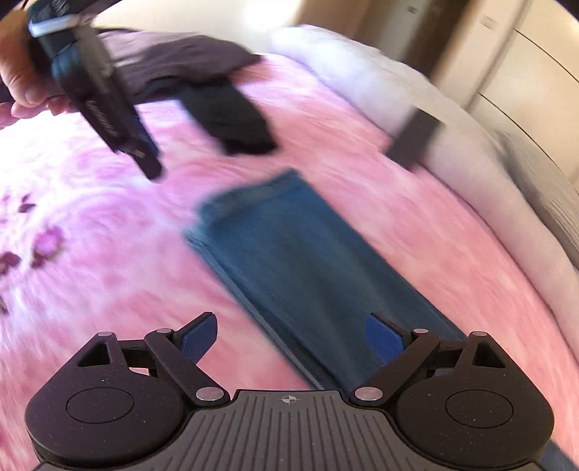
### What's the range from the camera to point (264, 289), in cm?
About 23.3 cm.

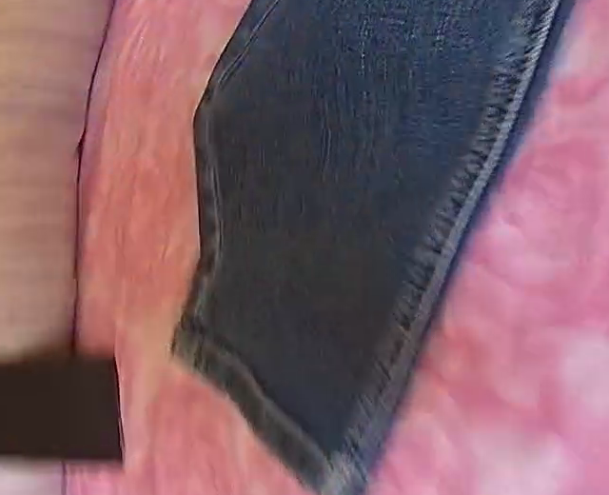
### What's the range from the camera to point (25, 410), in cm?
About 46.8 cm.

